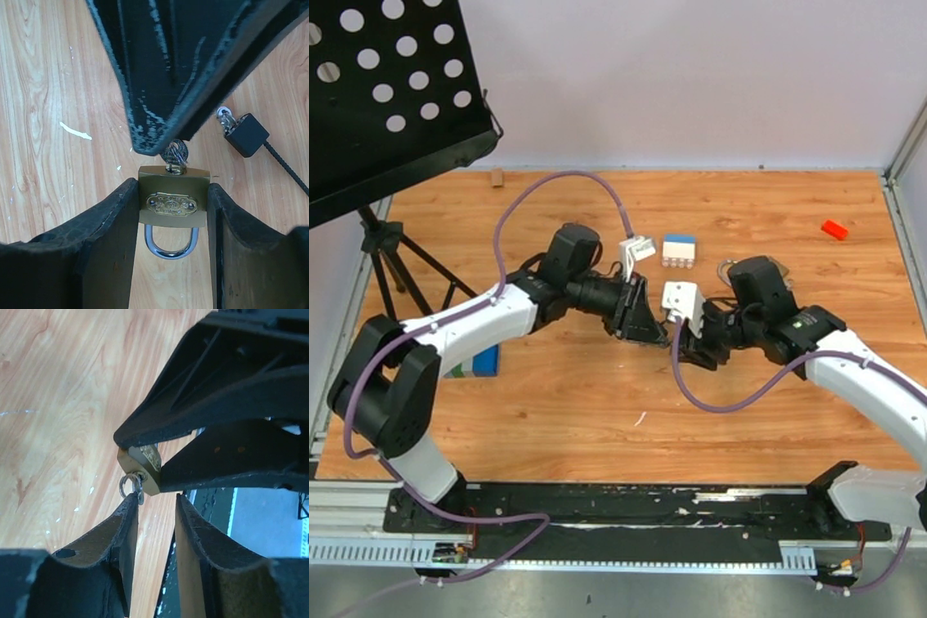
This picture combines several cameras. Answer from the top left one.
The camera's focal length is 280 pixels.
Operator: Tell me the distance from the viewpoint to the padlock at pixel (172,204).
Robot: 14 centimetres
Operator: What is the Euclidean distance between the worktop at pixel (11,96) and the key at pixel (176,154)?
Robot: 21 centimetres
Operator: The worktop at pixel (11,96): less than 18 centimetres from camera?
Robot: no
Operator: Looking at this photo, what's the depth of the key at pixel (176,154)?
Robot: 14 centimetres
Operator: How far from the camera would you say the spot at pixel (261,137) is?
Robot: 26 centimetres
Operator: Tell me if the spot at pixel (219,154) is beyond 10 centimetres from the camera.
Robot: yes
